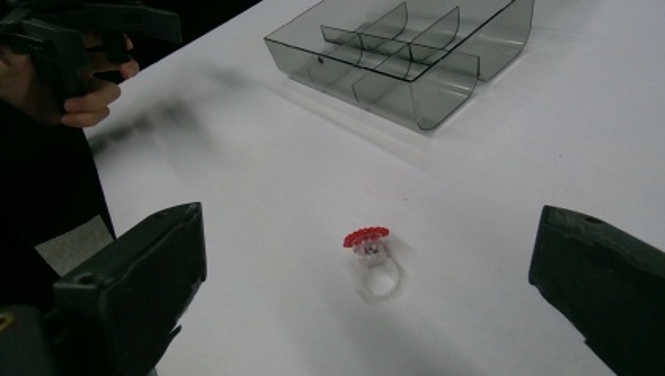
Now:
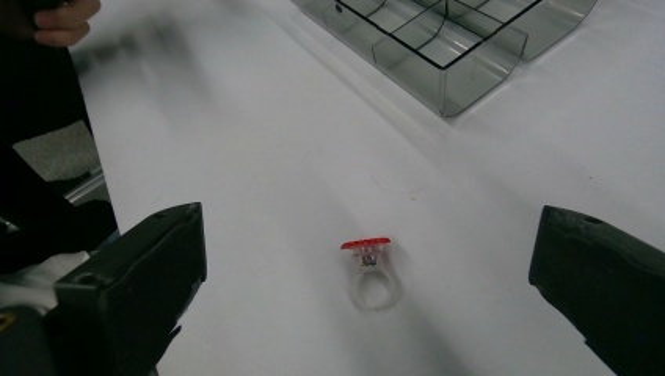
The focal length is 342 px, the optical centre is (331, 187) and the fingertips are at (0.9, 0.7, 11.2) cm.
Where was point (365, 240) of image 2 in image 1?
[366, 229]
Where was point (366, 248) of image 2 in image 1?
[366, 239]
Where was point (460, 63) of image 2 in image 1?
[425, 77]
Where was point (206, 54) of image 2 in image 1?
[211, 119]
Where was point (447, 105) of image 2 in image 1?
[424, 122]
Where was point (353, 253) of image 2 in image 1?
[355, 248]
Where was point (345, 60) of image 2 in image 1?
[332, 107]
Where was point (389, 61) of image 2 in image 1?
[370, 99]
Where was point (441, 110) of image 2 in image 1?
[419, 124]
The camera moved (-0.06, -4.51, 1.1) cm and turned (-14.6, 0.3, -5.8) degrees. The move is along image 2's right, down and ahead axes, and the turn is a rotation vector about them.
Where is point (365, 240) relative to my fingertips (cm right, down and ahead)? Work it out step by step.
In image 1: (366, 229)
Lens distortion: small
Without the rotation = (366, 229) rotated by (14.6, -0.3, 5.8) degrees = (364, 145)
Parallax in y = 145 - 240 = -95 px
Pixels from centre = 145 - 187 = -42 px
Depth = (focal length × move down - pixels from centre × move ahead) / parallax = (342 × (-4.51) - (-42) × 1.1) / (-95) = (-1542.42 - (-46.2)) / (-95) = -1496.22 / (-95) = 15.7 cm
Right of the camera = (x - centre x) × depth / focal length = (365 - 331) × 15.7 / 342 = 1.6 cm
Down from the camera = (y - centre y) × depth / focal length = (240 - 187) × 15.7 / 342 = 2.4 cm
Offset = (right, down, depth) - fingertips = (1.6, 2.4, 15.7) - (0.9, 0.7, 11.2) = (0.7, 1.7, 4.5) cm
Between the fingers? no
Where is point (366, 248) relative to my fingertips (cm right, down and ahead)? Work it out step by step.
In image 1: (366, 239)
Lens distortion: small
Without the rotation = (366, 239) rotated by (14.6, -0.3, 5.8) degrees = (363, 155)
Parallax in y = 155 - 248 = -93 px
Pixels from centre = 155 - 187 = -32 px
Depth = (focal length × move down - pixels from centre × move ahead) / parallax = (342 × (-4.51) - (-32) × 1.1) / (-93) = (-1542.42 - (-35.2)) / (-93) = -1507.22 / (-93) = 16.2 cm
Right of the camera = (x - centre x) × depth / focal length = (366 - 331) × 16.2 / 342 = 1.7 cm
Down from the camera = (y - centre y) × depth / focal length = (248 - 187) × 16.2 / 342 = 2.9 cm
Offset = (right, down, depth) - fingertips = (1.7, 2.9, 16.2) - (0.9, 0.7, 11.2) = (0.8, 2.2, 5.0) cm
Between the fingers? no
